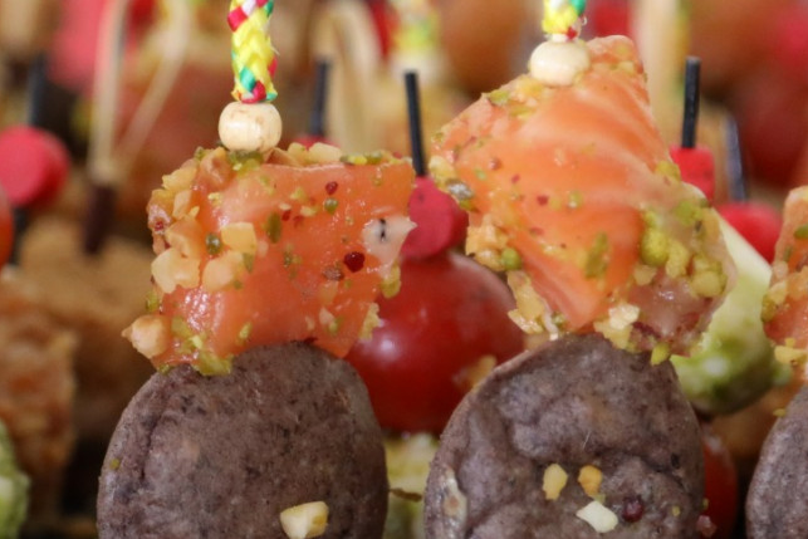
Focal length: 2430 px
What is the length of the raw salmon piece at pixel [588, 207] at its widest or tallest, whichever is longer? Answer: 3.7 cm.
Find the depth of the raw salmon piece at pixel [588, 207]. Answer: 27.7 cm.
